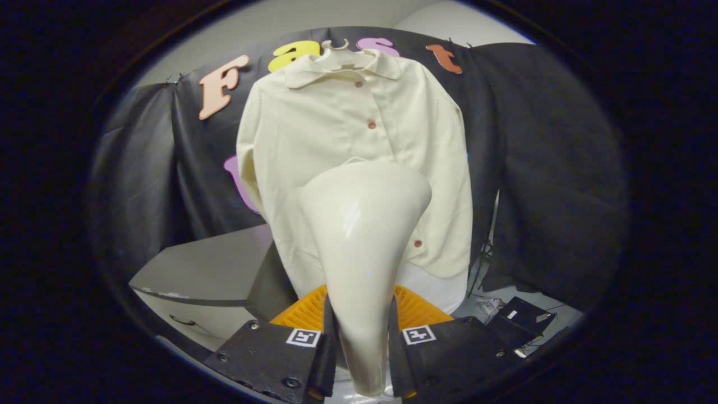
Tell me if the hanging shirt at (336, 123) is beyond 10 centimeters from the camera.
yep

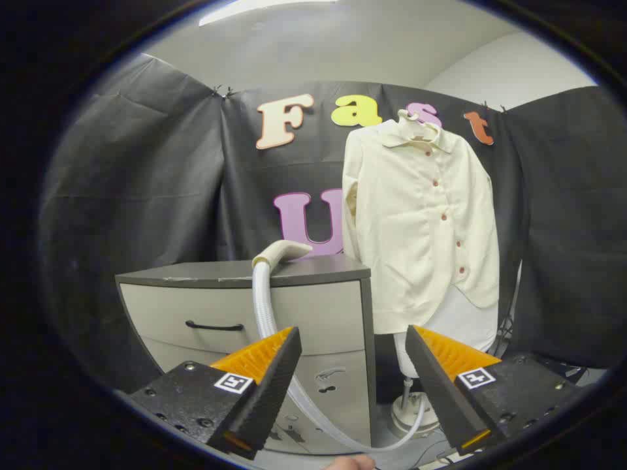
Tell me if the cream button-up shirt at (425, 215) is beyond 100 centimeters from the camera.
nope

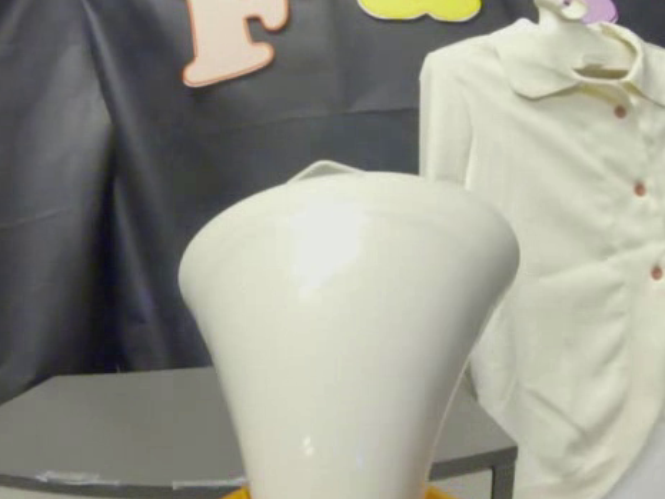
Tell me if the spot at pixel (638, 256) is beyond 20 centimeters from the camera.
yep

